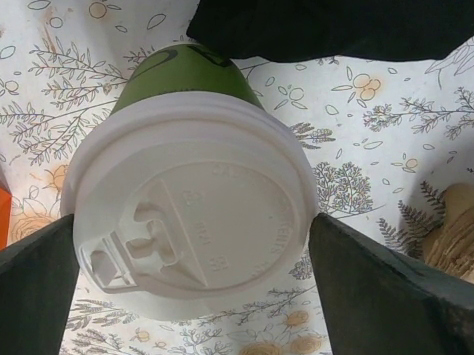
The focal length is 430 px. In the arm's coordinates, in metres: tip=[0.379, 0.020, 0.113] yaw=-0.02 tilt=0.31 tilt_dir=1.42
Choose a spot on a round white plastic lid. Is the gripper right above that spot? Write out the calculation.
Round white plastic lid: pixel (190, 189)
Spot straight below the gripper: (193, 222)
Gap right in the picture ~ -0.001 m
Gap up in the picture ~ 0.018 m
Picture right, in the arm's axes = (cos(yaw), sin(yaw)) = (cos(-0.02), sin(-0.02)) = (1.000, -0.020)
Picture up, in the arm's axes = (-sin(yaw), cos(yaw)) = (0.020, 1.000)
Move = gap right * picture right + gap up * picture up = -0.001 * (1.000, -0.020) + 0.018 * (0.020, 1.000) = (-0.001, 0.018) m
Goal = tip + move = (0.379, 0.020) + (-0.001, 0.018) = (0.378, 0.038) m
Distance to move = sqrt((-0.001)**2 + 0.018**2) = 0.018 m
Lined up (within 0.02 m)? 0.018 < 0.02, so yes
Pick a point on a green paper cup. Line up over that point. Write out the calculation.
Green paper cup: pixel (184, 68)
Spot straight below the gripper: (193, 222)
Gap right in the picture ~ -0.002 m
Gap up in the picture ~ 0.032 m
Picture right, in the arm's axes = (cos(yaw), sin(yaw)) = (cos(-0.02), sin(-0.02)) = (1.000, -0.020)
Picture up, in the arm's axes = (-sin(yaw), cos(yaw)) = (0.020, 1.000)
Move = gap right * picture right + gap up * picture up = -0.002 * (1.000, -0.020) + 0.032 * (0.020, 1.000) = (-0.001, 0.032) m
Goal = tip + move = (0.379, 0.020) + (-0.001, 0.032) = (0.378, 0.052) m
Distance to move = sqrt((-0.001)**2 + 0.032**2) = 0.032 m
Lined up before moving (within 0.02 m)? 0.032 >= 0.02, so no
